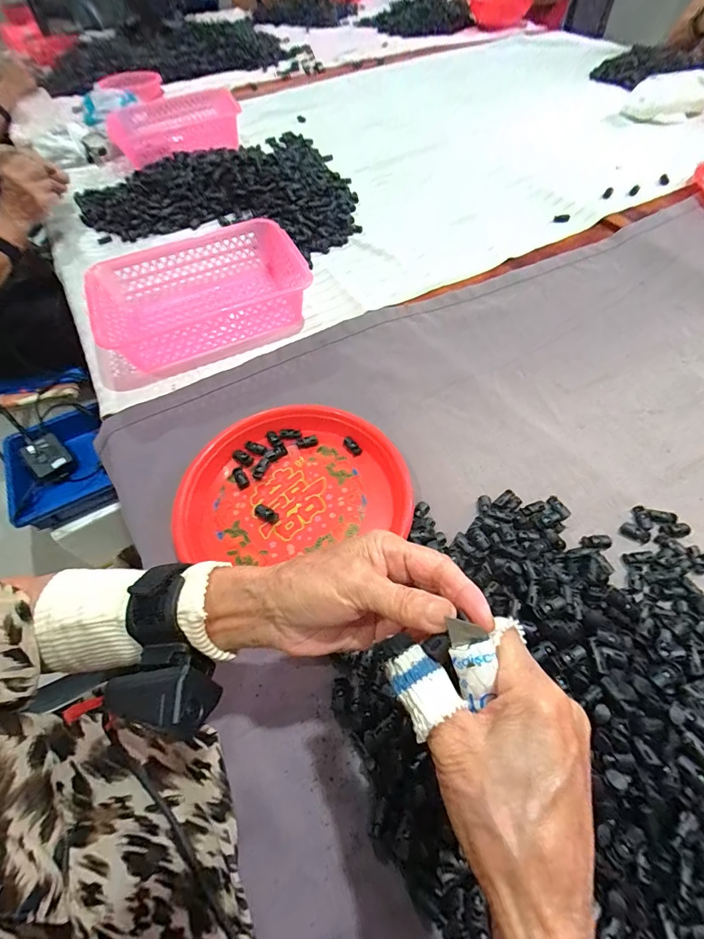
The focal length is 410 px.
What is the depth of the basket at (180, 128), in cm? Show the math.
Endpoints: (108, 138), (240, 109)
Real size ≈ 32.7 cm
Size in pixels = √((240 − 108)² + (138 − 109)²) = 135 px
Depth = focal length × real size ÷ size in pixels = 410 × 32.7 ÷ 135 = 99.3 cm
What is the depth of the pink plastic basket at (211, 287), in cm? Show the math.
Endpoints: (92, 334), (311, 270)
Real size ≈ 35.6 cm
Size in pixels = √((311 − 92)² + (334 − 270)²) = 228 px
Depth = focal length × real size ÷ size in pixels = 410 × 35.6 ÷ 228 = 64.0 cm
